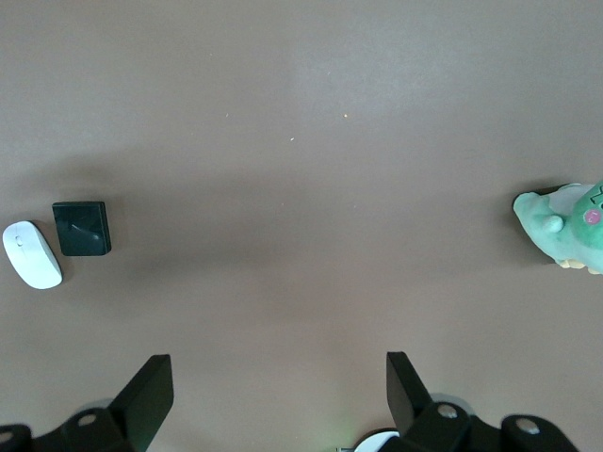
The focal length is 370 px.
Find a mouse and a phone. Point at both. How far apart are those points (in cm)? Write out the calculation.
Mouse: pixel (31, 255), depth ≈ 55.7 cm
Phone: pixel (80, 229), depth ≈ 54.6 cm
Offset across the image ≈ 9.3 cm
Depth offset = 55.7 − 54.6 = 1.1 cm
Distance = √(offset across the image² + depth offset²) = √(9.3² + 1.1²) = 9.4 cm
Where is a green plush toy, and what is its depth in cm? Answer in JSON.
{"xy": [563, 227], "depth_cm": 46.5}
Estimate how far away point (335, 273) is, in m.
0.585
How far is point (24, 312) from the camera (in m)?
0.609
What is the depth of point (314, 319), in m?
0.608
